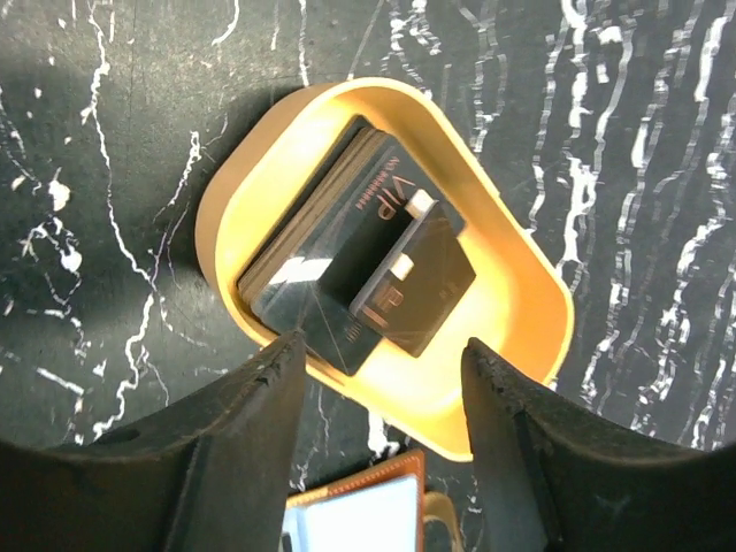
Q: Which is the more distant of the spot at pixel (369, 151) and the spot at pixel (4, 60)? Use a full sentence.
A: Seen from the camera, of the spot at pixel (369, 151) and the spot at pixel (4, 60) the further one is the spot at pixel (369, 151).
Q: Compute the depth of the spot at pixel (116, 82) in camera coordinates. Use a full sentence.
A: The spot at pixel (116, 82) appears at a camera distance of 16.3 centimetres.
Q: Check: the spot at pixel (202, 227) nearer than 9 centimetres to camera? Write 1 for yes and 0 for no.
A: 0
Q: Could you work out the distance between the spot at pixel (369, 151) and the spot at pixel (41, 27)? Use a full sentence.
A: The 3D distance between the spot at pixel (369, 151) and the spot at pixel (41, 27) comes to 10.8 centimetres.
